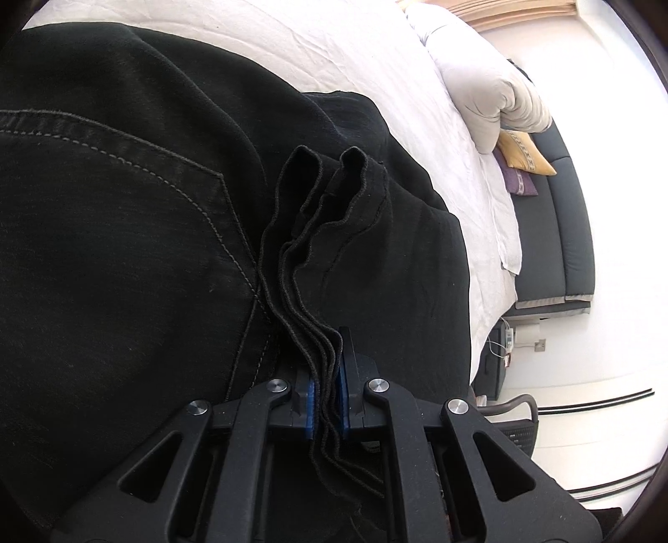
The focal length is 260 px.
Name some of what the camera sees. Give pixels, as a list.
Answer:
- bed (376, 63)

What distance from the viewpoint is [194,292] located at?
81 mm

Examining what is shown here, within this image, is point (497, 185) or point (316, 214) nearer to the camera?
point (316, 214)

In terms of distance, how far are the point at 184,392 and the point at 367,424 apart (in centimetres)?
6.1

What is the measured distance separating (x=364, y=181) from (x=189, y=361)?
0.330 feet

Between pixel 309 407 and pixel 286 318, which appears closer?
pixel 309 407

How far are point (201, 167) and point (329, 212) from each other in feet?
0.191

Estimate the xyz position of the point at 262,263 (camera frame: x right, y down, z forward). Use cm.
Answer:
(-2.5, -0.2, 10.1)

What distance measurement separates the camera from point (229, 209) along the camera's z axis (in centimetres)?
9.3

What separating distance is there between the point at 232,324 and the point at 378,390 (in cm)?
5.7

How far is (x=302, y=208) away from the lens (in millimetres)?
111

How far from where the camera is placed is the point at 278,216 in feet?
0.349

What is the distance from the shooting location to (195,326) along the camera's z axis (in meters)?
0.081

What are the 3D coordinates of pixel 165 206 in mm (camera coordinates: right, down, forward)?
(-53, -21, 72)

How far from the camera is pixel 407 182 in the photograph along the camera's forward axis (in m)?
0.224

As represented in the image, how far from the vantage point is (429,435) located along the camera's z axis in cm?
6.4

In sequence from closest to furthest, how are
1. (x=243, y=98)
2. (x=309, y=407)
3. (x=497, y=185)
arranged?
(x=309, y=407) → (x=243, y=98) → (x=497, y=185)

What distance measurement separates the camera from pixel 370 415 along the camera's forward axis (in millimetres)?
69
